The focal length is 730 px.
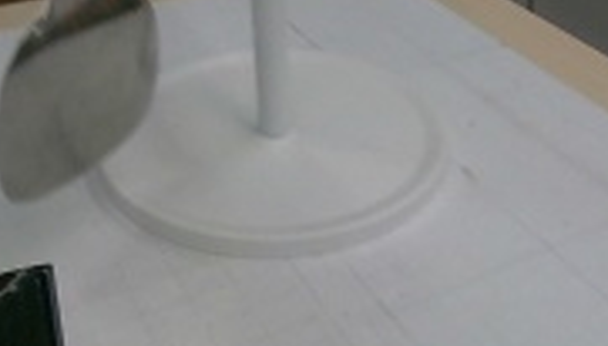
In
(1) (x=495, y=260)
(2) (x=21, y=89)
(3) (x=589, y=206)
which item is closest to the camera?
(2) (x=21, y=89)

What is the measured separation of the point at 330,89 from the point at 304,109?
3.1 centimetres

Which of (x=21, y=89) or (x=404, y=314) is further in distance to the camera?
(x=404, y=314)

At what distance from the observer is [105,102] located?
0.307 metres

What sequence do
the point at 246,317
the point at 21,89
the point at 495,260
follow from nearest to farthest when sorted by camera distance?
1. the point at 21,89
2. the point at 246,317
3. the point at 495,260

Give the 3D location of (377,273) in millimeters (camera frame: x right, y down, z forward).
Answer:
(37, 51, 362)

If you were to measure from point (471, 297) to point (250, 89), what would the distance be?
0.730ft

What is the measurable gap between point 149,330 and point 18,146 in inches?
3.93

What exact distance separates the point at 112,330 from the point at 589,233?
9.82 inches

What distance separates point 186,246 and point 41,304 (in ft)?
0.974

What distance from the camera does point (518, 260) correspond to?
0.368 m

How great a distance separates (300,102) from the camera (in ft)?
1.574

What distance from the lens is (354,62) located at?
1.722 ft

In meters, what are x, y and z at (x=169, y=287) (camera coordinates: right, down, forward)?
(-0.065, 0.056, 0.355)

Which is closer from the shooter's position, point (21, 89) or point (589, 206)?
point (21, 89)

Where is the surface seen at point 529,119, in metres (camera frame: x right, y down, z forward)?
(0.149, -0.035, 0.483)

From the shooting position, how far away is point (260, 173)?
417mm

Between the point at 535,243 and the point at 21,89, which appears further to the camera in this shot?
the point at 535,243

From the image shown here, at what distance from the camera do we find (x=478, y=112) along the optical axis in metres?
0.491

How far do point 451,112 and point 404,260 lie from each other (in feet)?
0.509

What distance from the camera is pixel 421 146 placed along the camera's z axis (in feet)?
1.436

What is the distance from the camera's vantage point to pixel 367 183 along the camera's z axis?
0.408 meters

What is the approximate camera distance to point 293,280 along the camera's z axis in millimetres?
358
